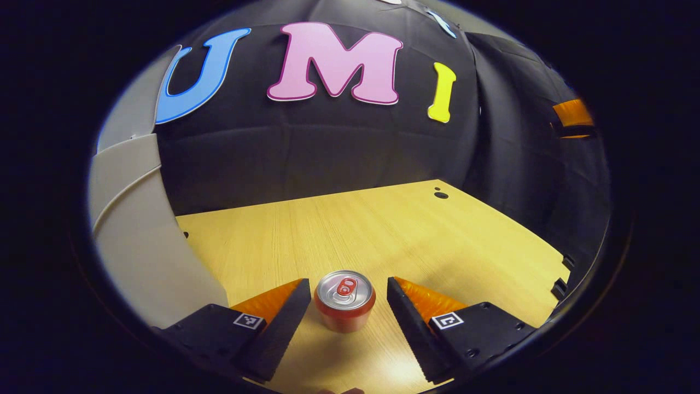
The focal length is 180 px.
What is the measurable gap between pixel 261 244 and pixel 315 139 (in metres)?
0.332

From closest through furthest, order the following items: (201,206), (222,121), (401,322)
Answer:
(401,322)
(222,121)
(201,206)

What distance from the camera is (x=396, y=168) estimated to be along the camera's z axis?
60.5 cm

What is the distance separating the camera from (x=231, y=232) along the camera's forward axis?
0.382 metres

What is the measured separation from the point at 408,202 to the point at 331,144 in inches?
12.61

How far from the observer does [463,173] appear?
75.0 centimetres

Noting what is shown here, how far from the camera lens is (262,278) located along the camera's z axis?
0.904ft

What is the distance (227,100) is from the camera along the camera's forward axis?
26.5cm

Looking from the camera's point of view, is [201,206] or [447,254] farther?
[201,206]

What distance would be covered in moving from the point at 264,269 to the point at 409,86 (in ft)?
2.204

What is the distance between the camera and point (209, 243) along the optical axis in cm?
33.1

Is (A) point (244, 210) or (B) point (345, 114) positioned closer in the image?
(B) point (345, 114)

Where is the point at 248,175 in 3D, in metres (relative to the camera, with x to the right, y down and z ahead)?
(-0.279, -0.082, 0.421)

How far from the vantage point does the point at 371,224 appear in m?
0.455

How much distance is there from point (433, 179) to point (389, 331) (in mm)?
703

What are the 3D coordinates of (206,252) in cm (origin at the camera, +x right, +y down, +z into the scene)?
(-35.0, 14.1, 30.2)

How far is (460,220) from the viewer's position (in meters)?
0.468

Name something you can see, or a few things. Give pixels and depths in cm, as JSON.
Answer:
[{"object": "upright red pop can", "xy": [345, 301], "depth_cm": 14.0}]
